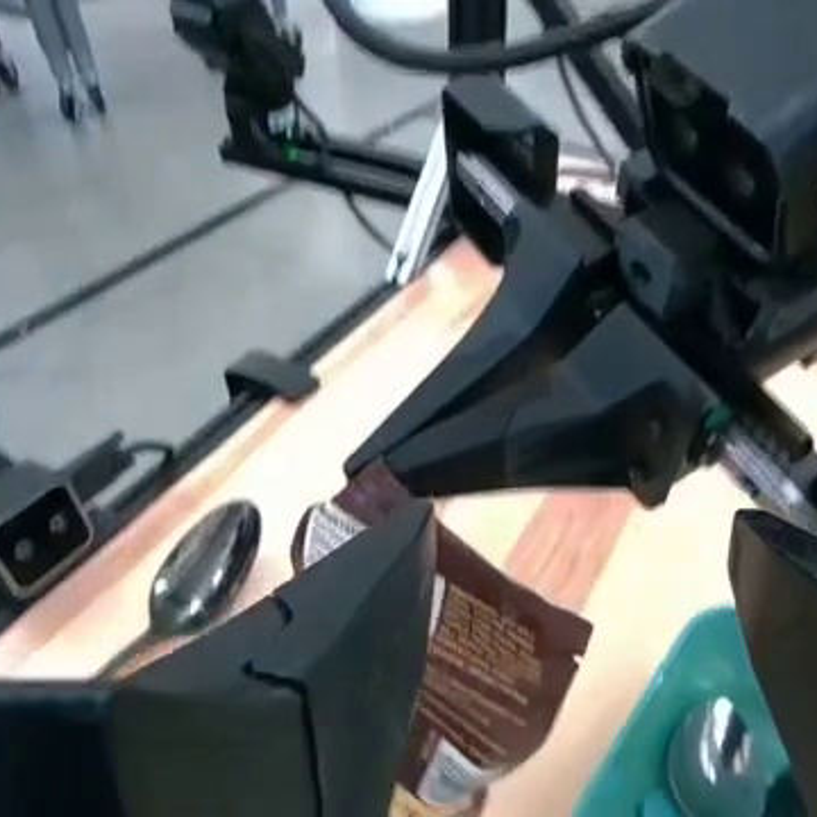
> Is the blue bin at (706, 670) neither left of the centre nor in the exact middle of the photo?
yes
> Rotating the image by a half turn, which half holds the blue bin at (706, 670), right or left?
left
